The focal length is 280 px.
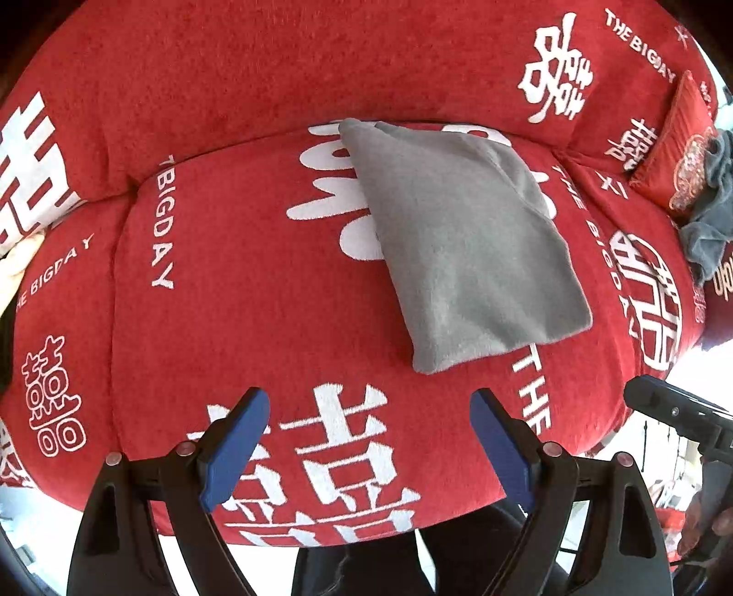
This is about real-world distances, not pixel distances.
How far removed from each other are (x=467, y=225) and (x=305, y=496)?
0.30 metres

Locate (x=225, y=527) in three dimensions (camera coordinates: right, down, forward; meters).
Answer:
(-0.162, 0.243, 0.220)

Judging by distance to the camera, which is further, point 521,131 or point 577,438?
point 521,131

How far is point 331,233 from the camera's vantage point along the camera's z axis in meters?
0.28

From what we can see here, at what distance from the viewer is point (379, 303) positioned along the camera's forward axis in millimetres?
269

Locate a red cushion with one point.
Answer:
(678, 151)

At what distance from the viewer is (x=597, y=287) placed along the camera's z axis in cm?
31.2

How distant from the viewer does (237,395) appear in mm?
239

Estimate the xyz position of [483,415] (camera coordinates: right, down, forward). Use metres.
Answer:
(0.045, 0.040, 0.100)

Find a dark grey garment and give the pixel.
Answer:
[715,202]

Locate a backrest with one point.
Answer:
(275,60)

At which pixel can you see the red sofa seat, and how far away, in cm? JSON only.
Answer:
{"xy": [229, 284], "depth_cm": 26.4}

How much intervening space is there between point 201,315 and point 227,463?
224 mm

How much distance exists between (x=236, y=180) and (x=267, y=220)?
0.08 m

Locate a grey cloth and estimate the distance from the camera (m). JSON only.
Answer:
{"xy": [463, 239], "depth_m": 0.239}

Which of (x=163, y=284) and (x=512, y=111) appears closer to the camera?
(x=163, y=284)

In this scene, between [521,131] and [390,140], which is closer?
[390,140]

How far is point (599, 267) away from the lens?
1.072 ft

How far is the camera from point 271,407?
0.24 metres

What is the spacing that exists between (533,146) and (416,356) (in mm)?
462

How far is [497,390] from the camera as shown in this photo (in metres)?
0.26

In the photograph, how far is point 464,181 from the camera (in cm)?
25.9
